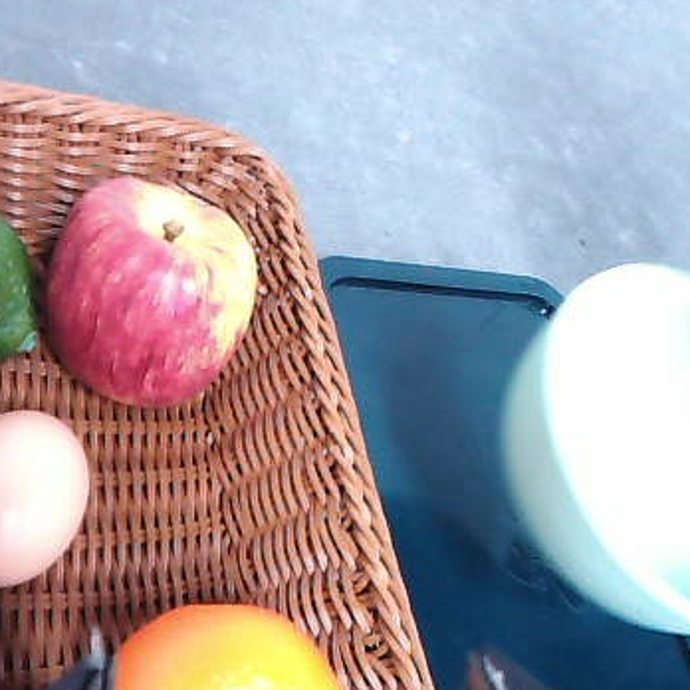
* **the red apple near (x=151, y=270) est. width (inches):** 3
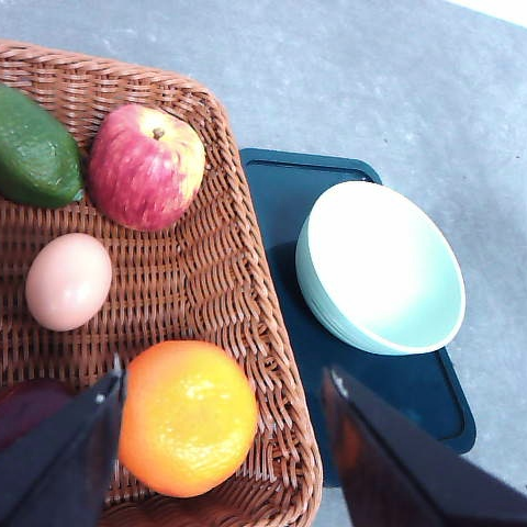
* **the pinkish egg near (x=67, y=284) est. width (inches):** 2
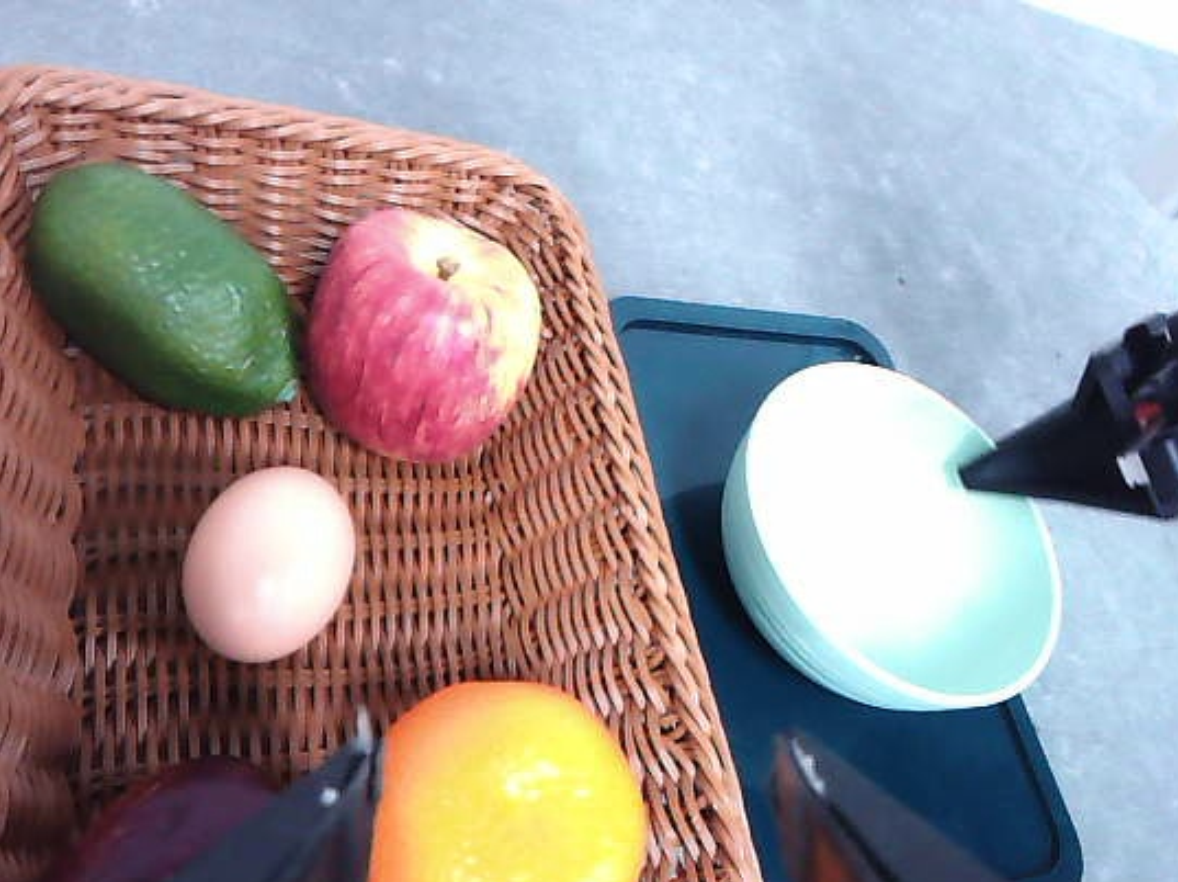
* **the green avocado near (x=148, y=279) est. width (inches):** 2
